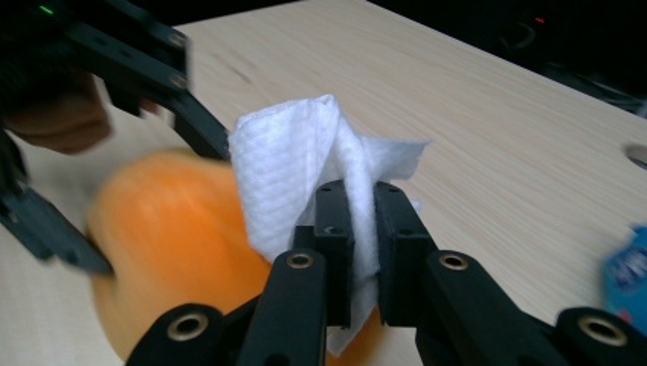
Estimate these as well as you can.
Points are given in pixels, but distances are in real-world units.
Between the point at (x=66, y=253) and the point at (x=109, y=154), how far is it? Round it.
Approx. 0.21 metres
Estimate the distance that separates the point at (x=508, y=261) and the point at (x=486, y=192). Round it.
Approx. 0.07 metres
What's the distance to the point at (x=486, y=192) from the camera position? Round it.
Approx. 0.29 metres
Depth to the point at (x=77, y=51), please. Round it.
Approx. 0.14 metres
